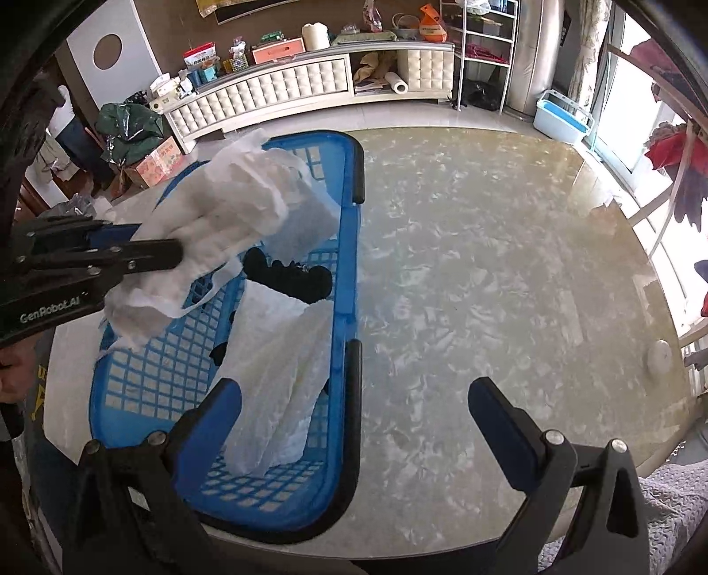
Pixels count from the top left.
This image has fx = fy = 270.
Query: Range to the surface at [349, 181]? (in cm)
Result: Approximately 16.3 centimeters
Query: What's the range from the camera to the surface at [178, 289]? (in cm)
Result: Approximately 14.6 centimeters
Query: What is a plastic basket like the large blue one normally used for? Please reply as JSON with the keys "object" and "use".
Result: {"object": "blue plastic basket", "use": "holding and carrying items such as laundry"}
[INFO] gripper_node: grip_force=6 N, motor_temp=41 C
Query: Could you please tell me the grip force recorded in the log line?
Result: 6 N
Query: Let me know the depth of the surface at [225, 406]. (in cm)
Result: Approximately 9.2 centimeters
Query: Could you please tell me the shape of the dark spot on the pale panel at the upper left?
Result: Round
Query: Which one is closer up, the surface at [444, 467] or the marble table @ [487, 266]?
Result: The surface at [444, 467]
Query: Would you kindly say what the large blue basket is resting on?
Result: On the table
